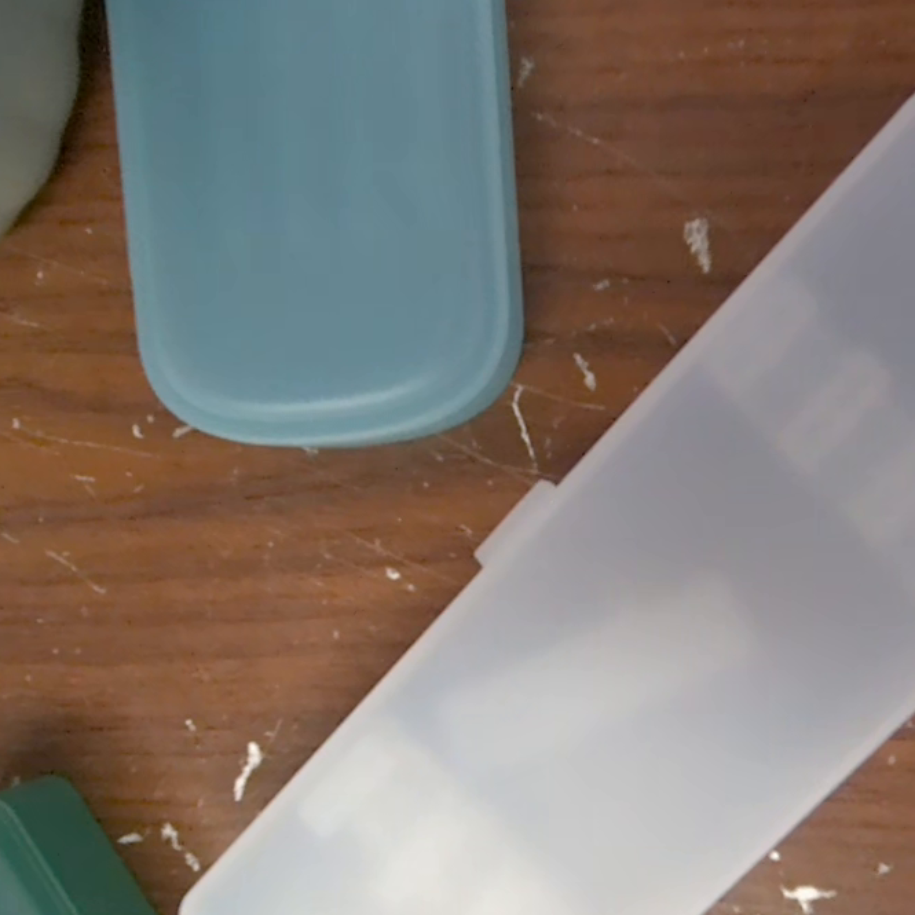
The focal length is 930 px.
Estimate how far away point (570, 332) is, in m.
0.188
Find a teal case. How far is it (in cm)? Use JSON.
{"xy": [314, 105], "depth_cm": 17.3}
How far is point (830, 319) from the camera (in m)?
0.157
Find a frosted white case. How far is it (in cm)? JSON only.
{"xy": [713, 617], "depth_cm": 16.4}
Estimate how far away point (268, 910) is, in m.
0.176
